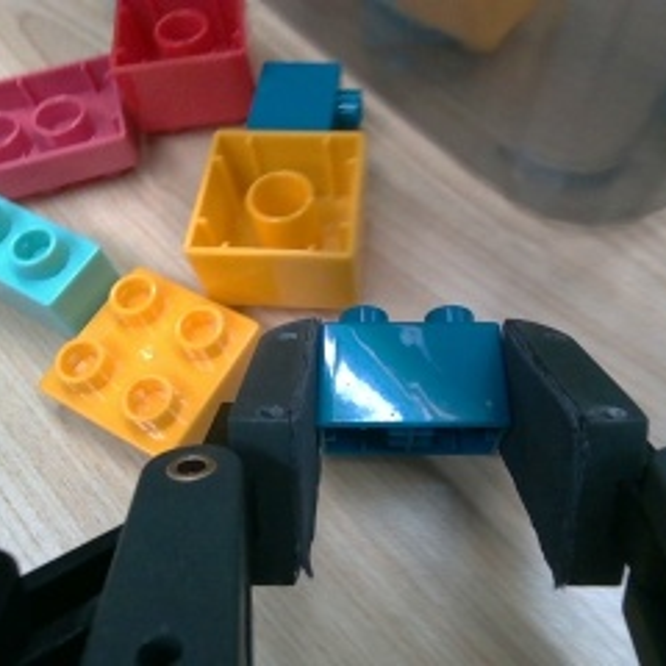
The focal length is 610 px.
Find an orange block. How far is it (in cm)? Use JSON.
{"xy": [148, 367], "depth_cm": 11.4}
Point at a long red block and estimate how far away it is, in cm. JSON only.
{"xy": [15, 137], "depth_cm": 14.3}
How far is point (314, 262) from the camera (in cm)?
10.9
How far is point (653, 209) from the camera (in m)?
0.134
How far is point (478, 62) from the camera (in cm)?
11.5
